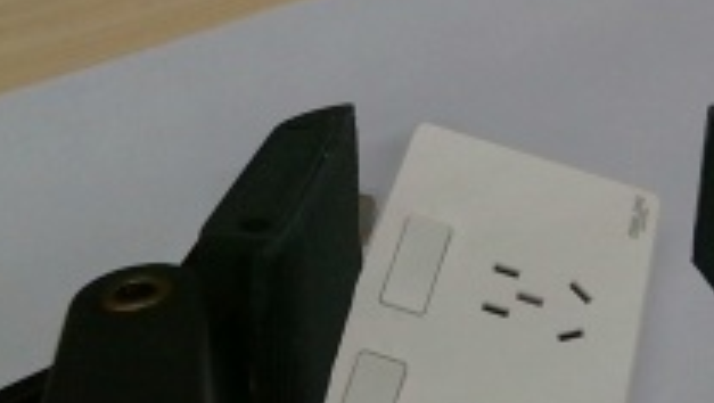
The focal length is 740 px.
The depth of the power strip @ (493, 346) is 214 millimetres.
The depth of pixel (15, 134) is 278 millimetres.
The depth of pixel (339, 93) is 280 millimetres.
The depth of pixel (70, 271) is 256 millimetres.
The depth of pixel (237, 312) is 79 millimetres.
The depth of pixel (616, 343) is 212 millimetres.
